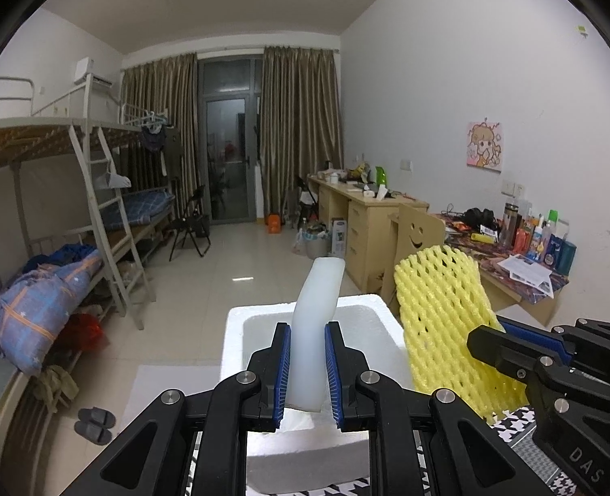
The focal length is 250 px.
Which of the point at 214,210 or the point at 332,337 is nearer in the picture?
the point at 332,337

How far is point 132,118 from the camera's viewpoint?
8.378 ft

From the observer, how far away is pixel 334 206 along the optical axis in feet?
8.279

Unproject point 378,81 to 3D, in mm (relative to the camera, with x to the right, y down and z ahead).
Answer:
(792, -1841, 2210)

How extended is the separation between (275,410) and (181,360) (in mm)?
1498

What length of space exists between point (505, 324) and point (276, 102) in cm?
369.6

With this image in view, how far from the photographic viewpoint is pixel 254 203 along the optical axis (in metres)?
3.691

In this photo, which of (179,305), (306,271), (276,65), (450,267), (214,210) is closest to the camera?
(450,267)

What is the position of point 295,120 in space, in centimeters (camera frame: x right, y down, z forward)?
(-14.4, -184.3, 326.6)

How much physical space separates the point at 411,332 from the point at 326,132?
12.142 feet

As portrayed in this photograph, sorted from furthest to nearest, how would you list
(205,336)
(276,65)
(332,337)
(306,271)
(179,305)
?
1. (276,65)
2. (306,271)
3. (179,305)
4. (205,336)
5. (332,337)

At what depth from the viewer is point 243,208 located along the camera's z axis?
371.7 cm

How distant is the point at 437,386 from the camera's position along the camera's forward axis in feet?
0.324

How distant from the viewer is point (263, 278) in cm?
217.0

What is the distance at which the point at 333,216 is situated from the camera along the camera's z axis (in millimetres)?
2573

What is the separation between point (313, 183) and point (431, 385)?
3287 mm

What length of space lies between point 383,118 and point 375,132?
0.731 ft

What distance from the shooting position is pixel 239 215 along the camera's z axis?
3744 millimetres

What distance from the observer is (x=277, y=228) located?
3.252 meters

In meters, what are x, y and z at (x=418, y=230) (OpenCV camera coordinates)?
(0.527, -0.087, 1.081)

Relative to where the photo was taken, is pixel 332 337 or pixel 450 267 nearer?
pixel 332 337

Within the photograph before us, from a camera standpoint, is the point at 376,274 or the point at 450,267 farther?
the point at 376,274

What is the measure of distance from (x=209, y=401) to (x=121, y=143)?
348.0 centimetres
